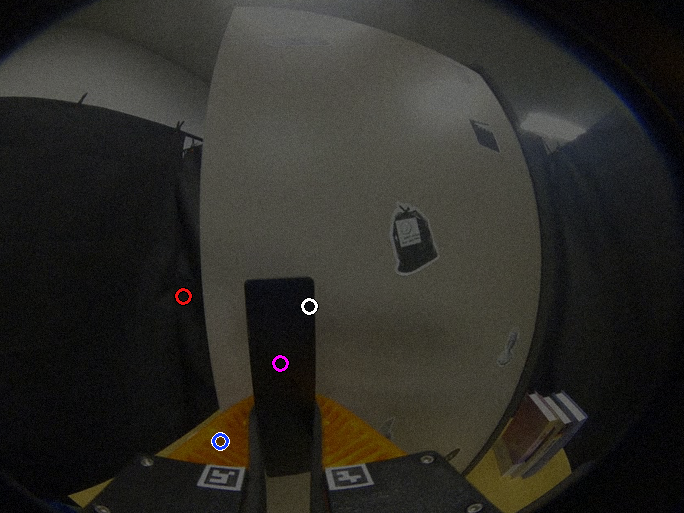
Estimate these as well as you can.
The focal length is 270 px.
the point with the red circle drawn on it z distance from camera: 104.0 cm.
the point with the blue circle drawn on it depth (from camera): 7.5 cm.
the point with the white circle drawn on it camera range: 11.1 cm.
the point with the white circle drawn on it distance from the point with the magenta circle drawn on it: 3.2 cm.
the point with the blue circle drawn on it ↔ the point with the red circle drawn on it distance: 116.9 cm.
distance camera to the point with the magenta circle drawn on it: 10.6 cm.
